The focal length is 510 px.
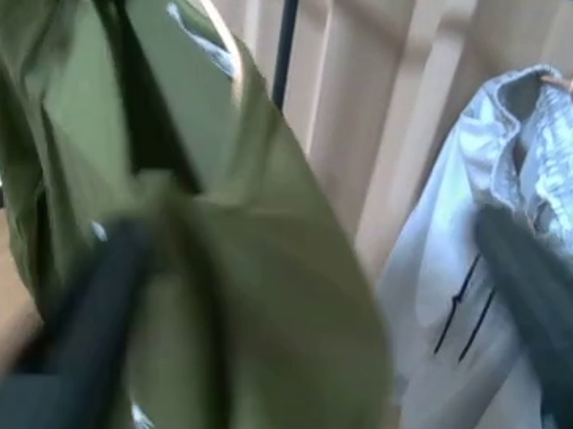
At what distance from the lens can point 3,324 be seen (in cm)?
141.2

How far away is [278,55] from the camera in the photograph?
86.8 cm

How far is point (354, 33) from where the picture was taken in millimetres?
788

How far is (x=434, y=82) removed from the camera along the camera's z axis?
0.705 m

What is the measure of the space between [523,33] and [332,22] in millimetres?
309

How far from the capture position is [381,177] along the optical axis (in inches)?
33.22

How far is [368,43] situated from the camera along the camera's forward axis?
773 mm

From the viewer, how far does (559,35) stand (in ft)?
1.944

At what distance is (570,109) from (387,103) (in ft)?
1.116

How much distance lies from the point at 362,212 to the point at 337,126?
0.160m

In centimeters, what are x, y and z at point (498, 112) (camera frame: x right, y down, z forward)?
(22.1, -10.6, 54.1)

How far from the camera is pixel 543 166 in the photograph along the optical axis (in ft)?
1.612

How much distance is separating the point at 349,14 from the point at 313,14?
2.92 inches

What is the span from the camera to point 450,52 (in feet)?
2.222

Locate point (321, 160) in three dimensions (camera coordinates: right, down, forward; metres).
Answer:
(0.065, -0.101, 0.971)

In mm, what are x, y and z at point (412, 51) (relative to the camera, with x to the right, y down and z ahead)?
(175, -225, 718)
